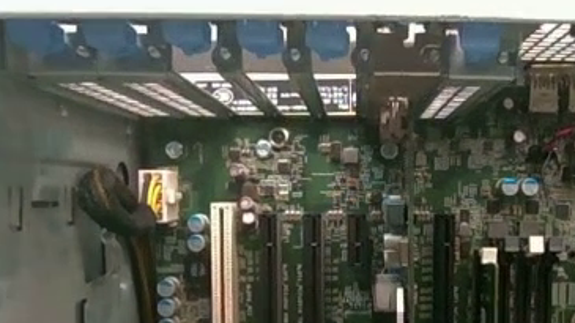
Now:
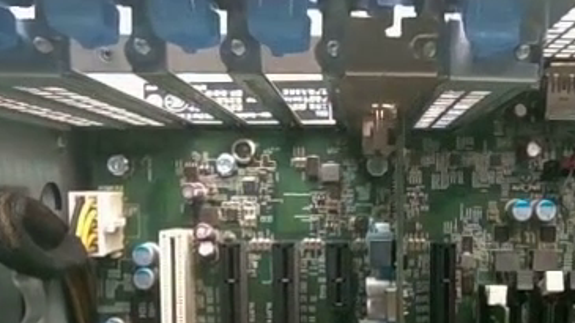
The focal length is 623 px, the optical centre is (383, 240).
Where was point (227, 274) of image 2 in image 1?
[266, 239]
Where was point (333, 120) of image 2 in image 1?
[353, 112]
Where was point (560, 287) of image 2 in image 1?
[541, 249]
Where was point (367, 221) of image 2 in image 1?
[381, 195]
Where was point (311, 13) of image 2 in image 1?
[349, 29]
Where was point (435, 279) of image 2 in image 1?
[437, 244]
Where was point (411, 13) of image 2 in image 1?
[421, 29]
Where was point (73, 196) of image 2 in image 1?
[142, 173]
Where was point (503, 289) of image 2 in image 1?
[494, 250]
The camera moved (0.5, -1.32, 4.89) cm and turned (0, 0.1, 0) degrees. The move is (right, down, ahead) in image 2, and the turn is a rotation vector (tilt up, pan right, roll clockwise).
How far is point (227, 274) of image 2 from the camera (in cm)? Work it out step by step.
Match in image 1: (266, 239)
Lens distortion: small
Corrected for the turn = (266, 239) rotated by (0, -0.1, 0) degrees = (265, 239)
Parallax in x = 265 − 227 = 38 px
Pixels from centre = 265 − 383 = -118 px
Depth = (focal length × move right − pixels from centre × move ahead) / parallax = (623 × 0.5 − (-118) × 4.89) / 38 = (311.5 − (-577.02)) / 38 = 888.52 / 38 = 23.4 cm
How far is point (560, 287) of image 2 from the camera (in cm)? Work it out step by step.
Match in image 1: (541, 249)
Lens distortion: small
Corrected for the turn = (541, 249) rotated by (0, -0.1, 0) degrees = (540, 249)
Parallax in y = 249 − 287 = -38 px
Pixels from centre = 249 − 240 = 9 px
Depth = (focal length × move down − pixels from centre × move ahead) / parallax = (623 × (-1.32) − 9 × 4.89) / (-38) = (-822.36 − 44.01) / (-38) = -866.37 / (-38) = 22.8 cm
